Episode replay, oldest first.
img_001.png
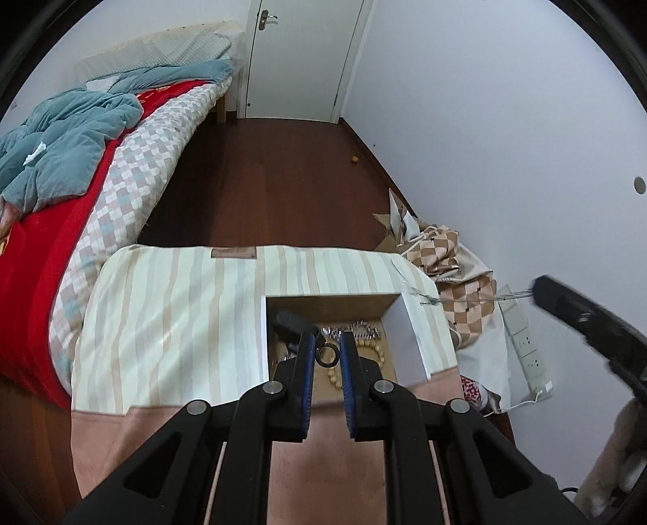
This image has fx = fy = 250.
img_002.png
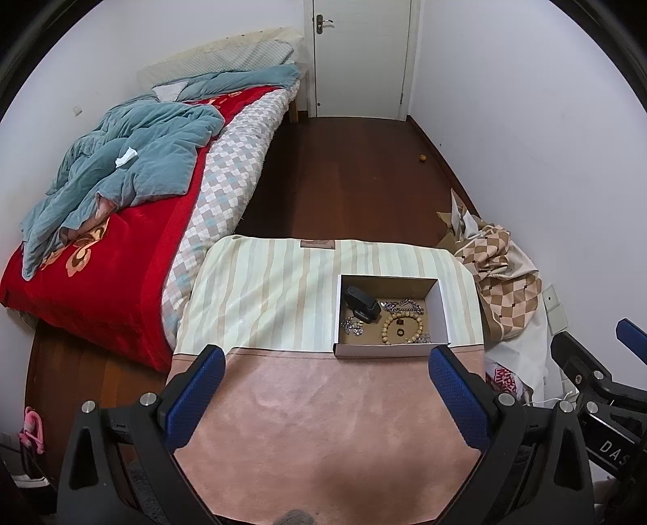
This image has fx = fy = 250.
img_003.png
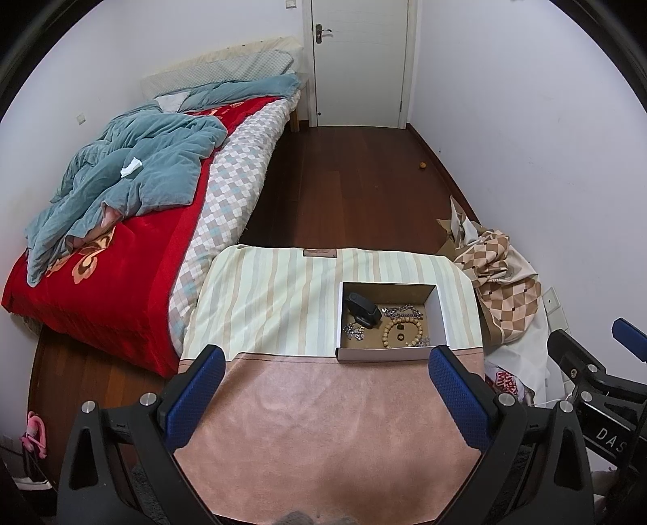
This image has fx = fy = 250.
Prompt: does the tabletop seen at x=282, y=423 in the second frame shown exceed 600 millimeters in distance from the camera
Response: no

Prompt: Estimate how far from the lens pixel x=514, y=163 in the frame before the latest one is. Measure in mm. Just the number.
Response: 766

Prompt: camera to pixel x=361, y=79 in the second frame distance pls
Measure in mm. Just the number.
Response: 1653

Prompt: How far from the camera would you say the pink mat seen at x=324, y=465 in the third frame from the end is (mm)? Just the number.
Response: 226

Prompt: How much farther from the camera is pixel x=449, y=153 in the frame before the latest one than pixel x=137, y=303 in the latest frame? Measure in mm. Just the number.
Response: 957

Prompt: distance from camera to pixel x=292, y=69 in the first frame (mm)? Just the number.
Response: 1505

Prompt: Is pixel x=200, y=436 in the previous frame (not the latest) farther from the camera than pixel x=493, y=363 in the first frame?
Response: no

